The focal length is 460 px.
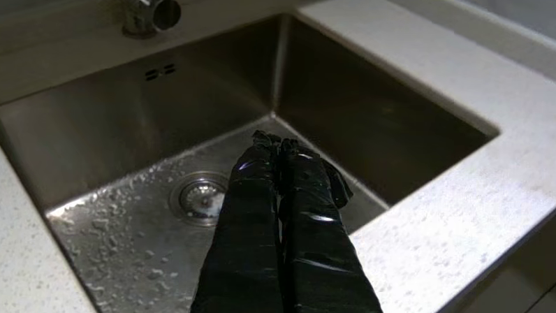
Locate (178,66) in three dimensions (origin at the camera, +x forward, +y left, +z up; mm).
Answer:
(693, 153, 137)

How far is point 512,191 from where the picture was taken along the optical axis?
50.3 centimetres

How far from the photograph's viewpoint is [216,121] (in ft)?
2.656

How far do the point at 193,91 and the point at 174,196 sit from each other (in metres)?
0.173

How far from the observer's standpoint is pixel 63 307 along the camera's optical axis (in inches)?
13.34

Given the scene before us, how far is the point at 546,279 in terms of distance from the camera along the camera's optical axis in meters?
0.626

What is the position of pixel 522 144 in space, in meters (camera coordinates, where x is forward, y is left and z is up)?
(0.565, -0.284, 0.013)

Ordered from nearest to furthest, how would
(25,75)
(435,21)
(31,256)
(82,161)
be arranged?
1. (31,256)
2. (25,75)
3. (82,161)
4. (435,21)

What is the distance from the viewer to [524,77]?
0.679 meters

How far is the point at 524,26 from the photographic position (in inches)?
27.57

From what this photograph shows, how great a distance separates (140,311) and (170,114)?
31.4 cm

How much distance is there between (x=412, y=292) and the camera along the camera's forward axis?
0.394 metres

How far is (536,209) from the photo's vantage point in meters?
0.486

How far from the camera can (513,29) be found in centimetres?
70.3

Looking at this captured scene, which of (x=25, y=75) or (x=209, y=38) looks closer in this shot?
(x=25, y=75)

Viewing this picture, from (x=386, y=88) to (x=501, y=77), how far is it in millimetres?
153

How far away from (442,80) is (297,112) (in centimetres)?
28.4

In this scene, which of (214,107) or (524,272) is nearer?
(524,272)

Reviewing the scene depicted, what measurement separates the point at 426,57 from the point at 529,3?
0.153m

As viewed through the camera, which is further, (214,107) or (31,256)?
(214,107)

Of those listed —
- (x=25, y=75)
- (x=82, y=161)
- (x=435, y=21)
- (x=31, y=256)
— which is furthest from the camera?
(x=435, y=21)

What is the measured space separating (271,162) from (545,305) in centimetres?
66.4

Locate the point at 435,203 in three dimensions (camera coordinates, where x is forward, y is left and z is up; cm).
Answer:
(47.6, -15.7, -4.9)
